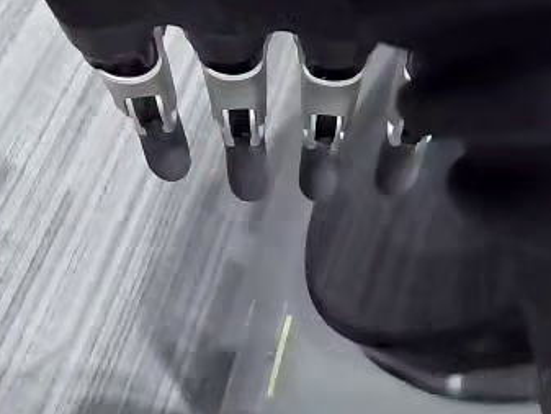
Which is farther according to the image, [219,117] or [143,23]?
[219,117]

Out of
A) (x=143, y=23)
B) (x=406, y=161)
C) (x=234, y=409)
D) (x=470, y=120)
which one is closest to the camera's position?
(x=470, y=120)

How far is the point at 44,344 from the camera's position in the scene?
585 mm

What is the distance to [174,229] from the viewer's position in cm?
68.0

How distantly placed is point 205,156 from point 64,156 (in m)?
0.177

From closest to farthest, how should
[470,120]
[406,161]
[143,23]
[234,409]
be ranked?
1. [470,120]
2. [143,23]
3. [406,161]
4. [234,409]

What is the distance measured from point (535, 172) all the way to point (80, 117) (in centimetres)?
68.6

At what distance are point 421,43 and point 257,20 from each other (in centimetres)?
3.0

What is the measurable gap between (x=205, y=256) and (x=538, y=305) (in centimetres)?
62.5

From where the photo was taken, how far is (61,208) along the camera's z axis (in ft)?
2.089

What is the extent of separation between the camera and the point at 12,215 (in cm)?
61.5

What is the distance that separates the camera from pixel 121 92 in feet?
0.454

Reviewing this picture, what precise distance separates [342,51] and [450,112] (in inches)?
2.27

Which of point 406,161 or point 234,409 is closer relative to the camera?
point 406,161

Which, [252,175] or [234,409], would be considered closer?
[252,175]

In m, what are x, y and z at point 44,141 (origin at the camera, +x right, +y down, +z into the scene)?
(-0.276, -0.075, 0.655)

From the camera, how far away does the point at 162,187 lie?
697mm

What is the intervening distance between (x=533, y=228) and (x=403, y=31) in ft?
0.107

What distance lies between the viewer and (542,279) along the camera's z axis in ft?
0.243

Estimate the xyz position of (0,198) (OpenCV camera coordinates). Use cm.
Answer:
(-31.0, -0.5, 61.6)

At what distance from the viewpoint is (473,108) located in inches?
2.51

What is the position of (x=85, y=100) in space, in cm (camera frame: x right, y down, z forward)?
(-24.0, -13.2, 69.2)

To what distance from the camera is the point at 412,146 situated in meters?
0.147
